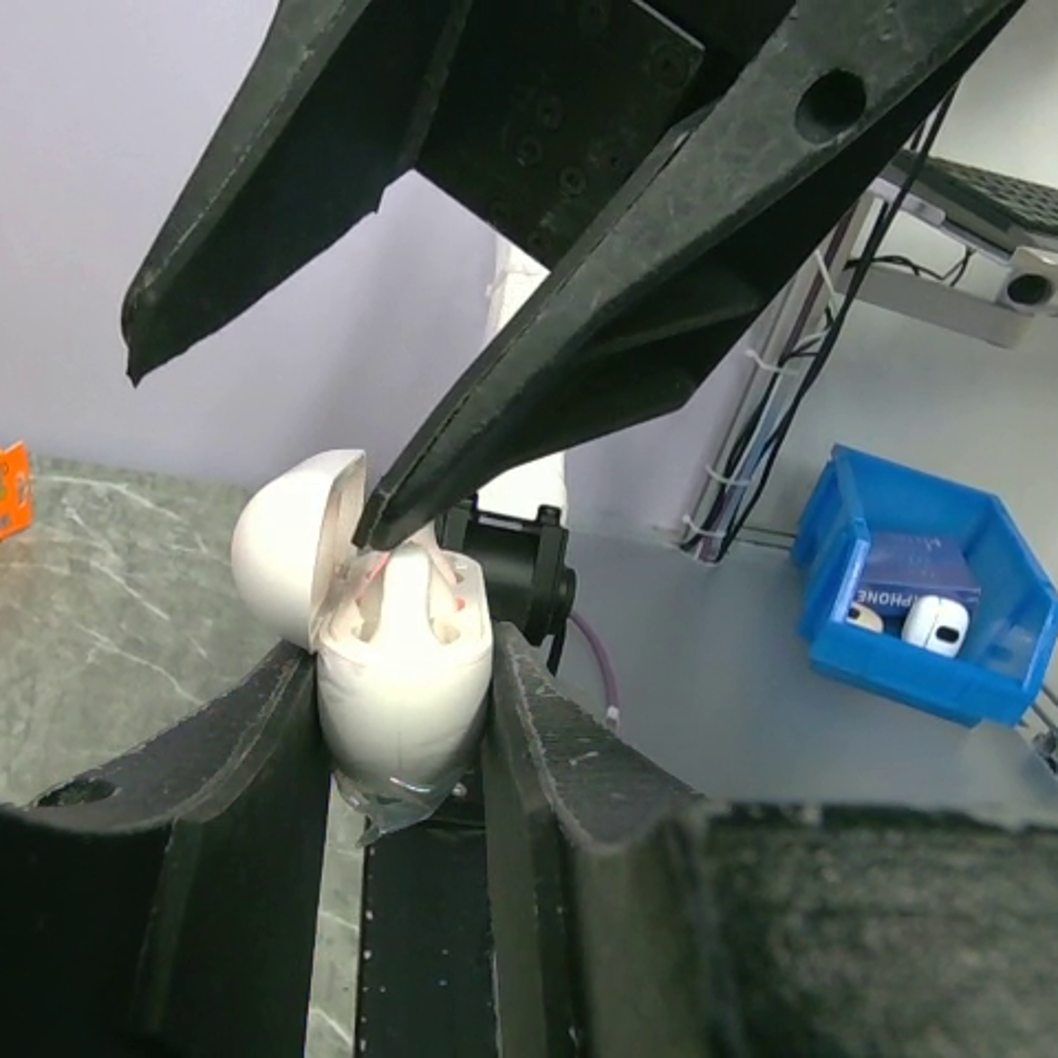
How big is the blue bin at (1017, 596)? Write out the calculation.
True span: about 22.5 cm
Edge pixels: (793, 547), (1057, 635)
Span in pixels = sqrt((1057 - 793)^2 + (635 - 547)^2) = 278 px
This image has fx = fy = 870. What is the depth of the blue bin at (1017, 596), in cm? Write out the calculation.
Distance = focal length * true span / span in pixels = 870 * 22.5 / 278 = 70.4 cm
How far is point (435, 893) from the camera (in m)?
0.434
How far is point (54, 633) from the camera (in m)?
0.538
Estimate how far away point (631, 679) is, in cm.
61.7
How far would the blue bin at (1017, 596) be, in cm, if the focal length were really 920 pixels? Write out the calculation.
Distance = focal length * true span / span in pixels = 920 * 22.5 / 278 = 74.5 cm
